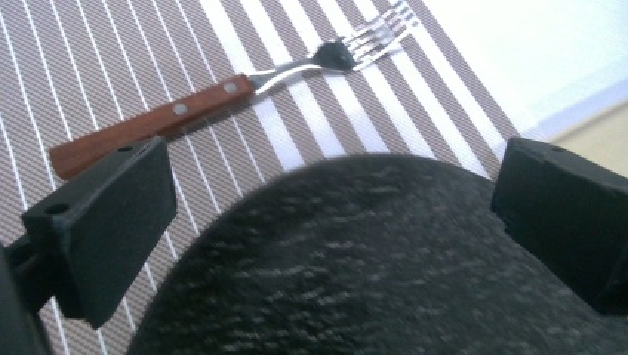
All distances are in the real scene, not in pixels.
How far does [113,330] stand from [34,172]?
0.081m

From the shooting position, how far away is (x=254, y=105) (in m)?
0.172

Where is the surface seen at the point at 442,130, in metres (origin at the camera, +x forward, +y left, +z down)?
(0.182, -0.072, -0.027)

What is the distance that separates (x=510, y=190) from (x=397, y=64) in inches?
5.09

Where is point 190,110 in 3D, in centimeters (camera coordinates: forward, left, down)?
(15.5, 6.0, -3.3)

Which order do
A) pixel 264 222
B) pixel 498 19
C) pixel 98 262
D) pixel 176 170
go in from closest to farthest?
pixel 98 262 < pixel 264 222 < pixel 176 170 < pixel 498 19

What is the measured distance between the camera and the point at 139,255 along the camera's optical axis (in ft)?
0.243

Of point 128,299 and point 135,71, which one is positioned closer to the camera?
point 128,299

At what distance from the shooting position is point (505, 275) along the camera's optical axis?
14.6cm

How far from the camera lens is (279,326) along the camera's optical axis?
0.131 m

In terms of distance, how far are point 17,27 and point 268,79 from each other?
134 millimetres

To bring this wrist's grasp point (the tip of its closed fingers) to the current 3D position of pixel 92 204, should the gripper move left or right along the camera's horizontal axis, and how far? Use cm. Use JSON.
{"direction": "left", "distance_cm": 4.6}

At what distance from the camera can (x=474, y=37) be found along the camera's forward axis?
0.684ft

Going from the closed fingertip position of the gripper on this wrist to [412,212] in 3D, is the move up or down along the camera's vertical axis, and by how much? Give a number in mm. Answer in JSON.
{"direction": "down", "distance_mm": 21}

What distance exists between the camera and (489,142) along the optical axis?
0.184 metres

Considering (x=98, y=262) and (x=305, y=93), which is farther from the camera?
(x=305, y=93)

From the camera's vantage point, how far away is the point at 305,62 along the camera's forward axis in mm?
184

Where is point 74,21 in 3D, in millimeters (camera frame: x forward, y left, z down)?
(174, 131, -86)

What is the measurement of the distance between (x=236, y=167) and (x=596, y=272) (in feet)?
0.449

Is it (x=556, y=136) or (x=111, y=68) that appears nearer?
(x=111, y=68)

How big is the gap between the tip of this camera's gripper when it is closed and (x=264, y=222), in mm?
43

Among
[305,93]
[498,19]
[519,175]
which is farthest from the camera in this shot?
[498,19]

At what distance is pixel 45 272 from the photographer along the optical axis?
5.5cm

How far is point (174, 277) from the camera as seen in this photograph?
0.123 metres

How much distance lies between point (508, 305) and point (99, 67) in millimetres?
232

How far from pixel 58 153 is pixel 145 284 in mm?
71

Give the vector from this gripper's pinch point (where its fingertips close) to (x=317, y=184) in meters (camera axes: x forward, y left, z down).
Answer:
(0.034, 0.003, 0.007)
